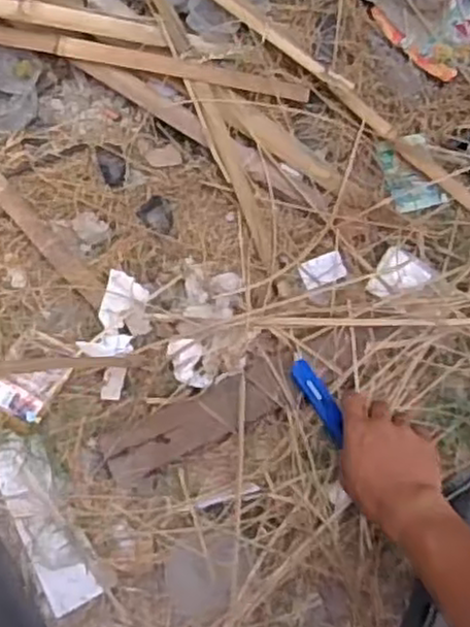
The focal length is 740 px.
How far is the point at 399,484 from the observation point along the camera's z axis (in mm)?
665

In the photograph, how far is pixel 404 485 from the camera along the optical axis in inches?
26.09

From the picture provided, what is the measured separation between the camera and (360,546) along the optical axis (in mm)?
783

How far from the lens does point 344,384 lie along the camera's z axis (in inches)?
32.05

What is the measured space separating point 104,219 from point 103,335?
142 millimetres

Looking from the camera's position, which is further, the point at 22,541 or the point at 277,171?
the point at 277,171

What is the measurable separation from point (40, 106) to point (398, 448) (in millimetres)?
566

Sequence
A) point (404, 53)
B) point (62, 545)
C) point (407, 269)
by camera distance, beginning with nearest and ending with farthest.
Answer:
1. point (62, 545)
2. point (407, 269)
3. point (404, 53)

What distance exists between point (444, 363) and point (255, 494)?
0.253 meters

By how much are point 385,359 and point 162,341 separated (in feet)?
0.809

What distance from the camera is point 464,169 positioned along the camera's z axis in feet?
2.894

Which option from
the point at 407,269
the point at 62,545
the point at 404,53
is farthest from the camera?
the point at 404,53

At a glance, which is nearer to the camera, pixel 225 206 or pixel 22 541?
pixel 22 541

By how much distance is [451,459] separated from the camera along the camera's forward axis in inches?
32.41

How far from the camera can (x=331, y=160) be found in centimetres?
89.7

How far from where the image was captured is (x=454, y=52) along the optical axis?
3.061 feet

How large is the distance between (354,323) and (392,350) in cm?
5.1

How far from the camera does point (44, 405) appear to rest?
2.606ft

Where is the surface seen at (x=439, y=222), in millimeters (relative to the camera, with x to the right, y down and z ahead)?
(241, -111, 885)

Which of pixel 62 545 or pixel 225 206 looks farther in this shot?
pixel 225 206

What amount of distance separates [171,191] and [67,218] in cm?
12.8

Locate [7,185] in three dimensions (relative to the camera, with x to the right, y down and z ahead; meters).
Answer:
(-0.261, -0.149, 0.826)

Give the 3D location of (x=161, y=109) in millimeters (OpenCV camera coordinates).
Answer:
(-89, -248, 873)
